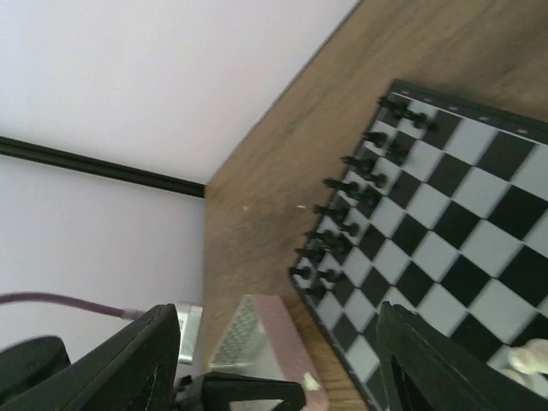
Input: Can you confirm the white pawn @ (x=527, y=359) lies to the right of the end effector? True or false?
Output: True
Input: If I wanted my jaws lined up with the board @ (x=449, y=244), how far would I slide sideways?
Output: Right 14.3 cm
Input: Advance the TCP 27 cm along its approach direction: would it remain short of the board @ (x=449, y=244)? True or false?
Output: False
